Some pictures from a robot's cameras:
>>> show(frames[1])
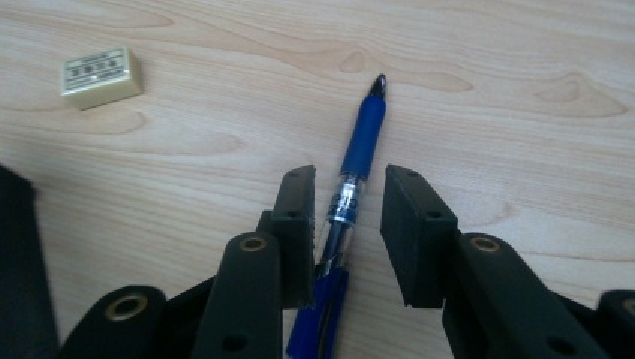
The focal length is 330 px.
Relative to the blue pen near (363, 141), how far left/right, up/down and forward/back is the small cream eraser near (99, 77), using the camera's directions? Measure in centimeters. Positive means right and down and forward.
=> (-12.1, -3.2, 1.6)
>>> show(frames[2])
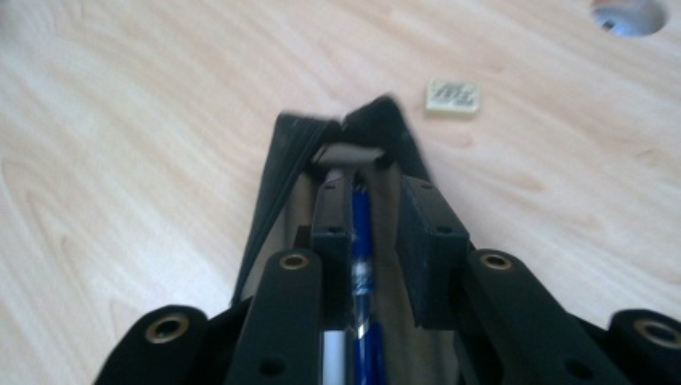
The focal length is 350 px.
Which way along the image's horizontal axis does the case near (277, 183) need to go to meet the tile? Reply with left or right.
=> right
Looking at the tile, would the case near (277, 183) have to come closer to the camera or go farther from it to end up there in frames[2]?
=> farther
